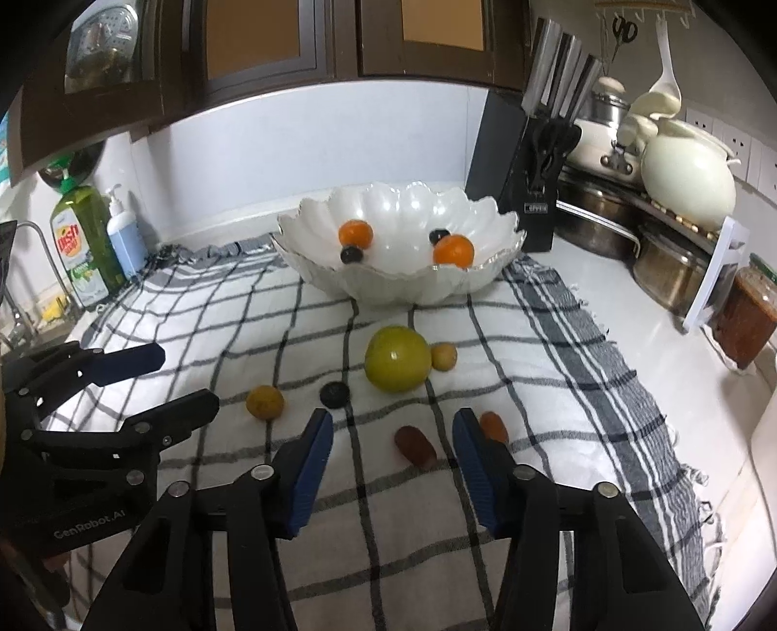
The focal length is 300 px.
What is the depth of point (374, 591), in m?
0.114
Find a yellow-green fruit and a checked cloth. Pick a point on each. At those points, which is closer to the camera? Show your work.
Yellow-green fruit: at (397, 360), depth ≈ 19.5 cm
Checked cloth: at (392, 551), depth ≈ 13.3 cm
Comparison: 13.3 < 19.5
Closer to the camera: checked cloth
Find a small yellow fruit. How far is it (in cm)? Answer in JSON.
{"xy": [265, 402], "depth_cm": 19.2}
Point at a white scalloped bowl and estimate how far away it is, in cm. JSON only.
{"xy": [303, 235], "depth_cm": 35.2}
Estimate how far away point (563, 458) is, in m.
0.166
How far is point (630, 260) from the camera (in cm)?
39.5
